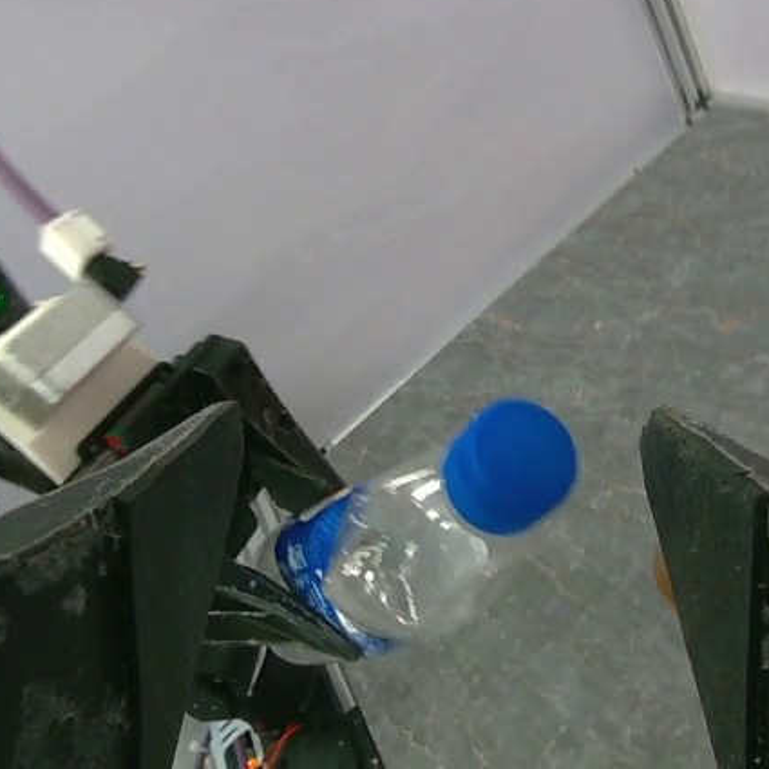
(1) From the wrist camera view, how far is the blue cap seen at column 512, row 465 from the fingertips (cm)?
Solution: 2.7 cm
